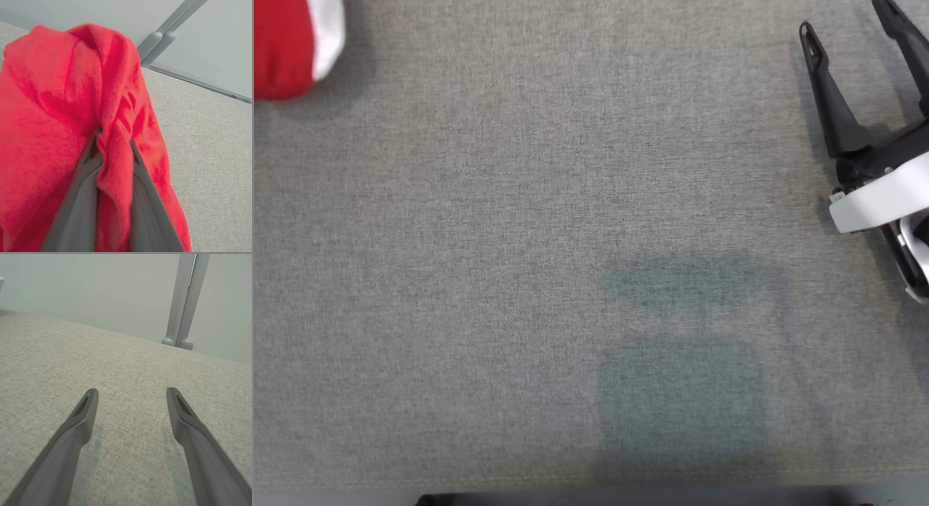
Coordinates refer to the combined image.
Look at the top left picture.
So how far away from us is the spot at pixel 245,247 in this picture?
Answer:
0.271 meters
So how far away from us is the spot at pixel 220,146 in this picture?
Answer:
0.311 meters
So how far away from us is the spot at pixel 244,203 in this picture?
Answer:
0.300 meters
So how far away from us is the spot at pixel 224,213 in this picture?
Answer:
0.263 meters
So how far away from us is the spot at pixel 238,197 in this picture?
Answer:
0.294 meters
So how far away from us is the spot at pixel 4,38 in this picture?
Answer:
0.172 meters
